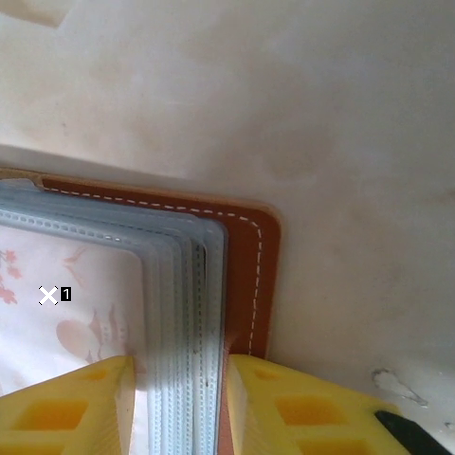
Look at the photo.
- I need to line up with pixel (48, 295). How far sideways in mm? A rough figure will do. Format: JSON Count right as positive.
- {"right_mm": -32}
